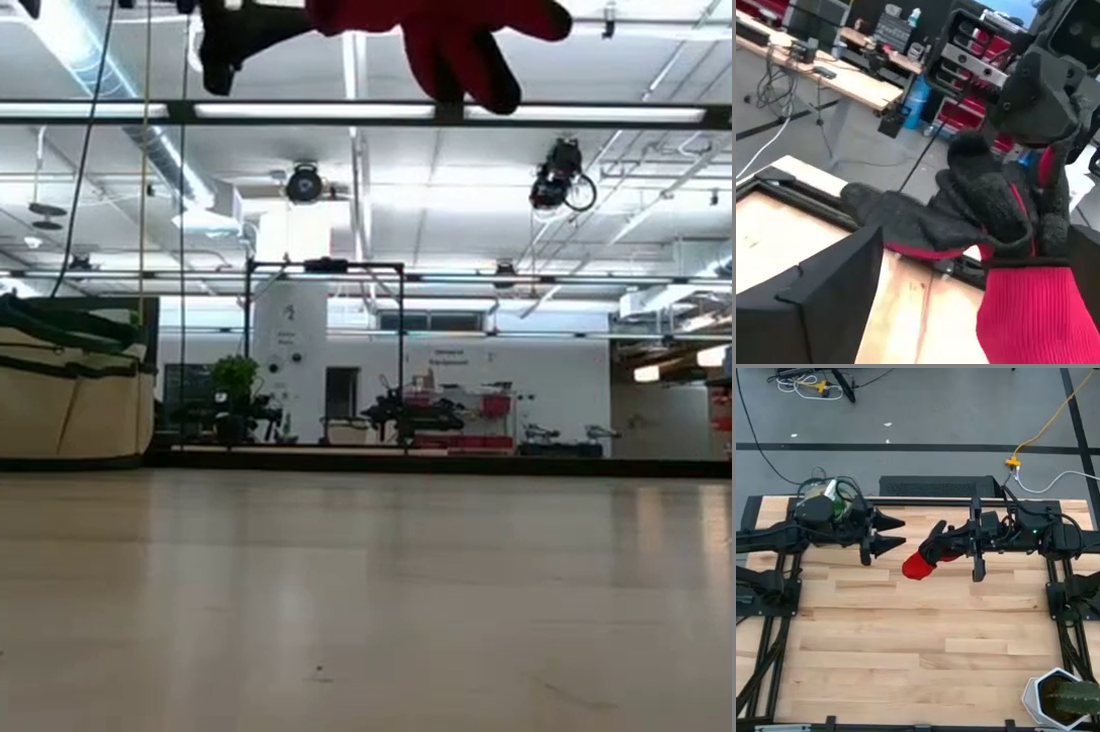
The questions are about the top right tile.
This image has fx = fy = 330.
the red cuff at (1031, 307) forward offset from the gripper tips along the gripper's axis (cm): 3.5
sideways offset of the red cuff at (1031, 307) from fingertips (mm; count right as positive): 31
